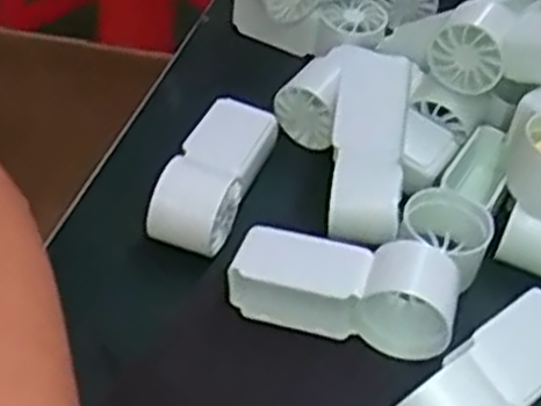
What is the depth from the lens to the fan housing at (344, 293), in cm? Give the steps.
Edge pixels: (230, 265), (456, 309)
Actual span across the line of sight ≈ 9.9 cm
Span in the image = √((456 - 230)² + (309 - 265)²) = 230 px
Focal length ≈ 880 px
Depth = focal length × actual span / span in the image = 880 × 9.9 / 230 = 37.9 cm
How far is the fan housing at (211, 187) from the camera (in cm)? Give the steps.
Edge pixels: (246, 103), (173, 245)
Actual span across the line of sight ≈ 7.9 cm
Span in the image = √((246 - 173)² + (245 - 103)²) = 160 px
Depth = focal length × actual span / span in the image = 880 × 7.9 / 160 = 43.5 cm
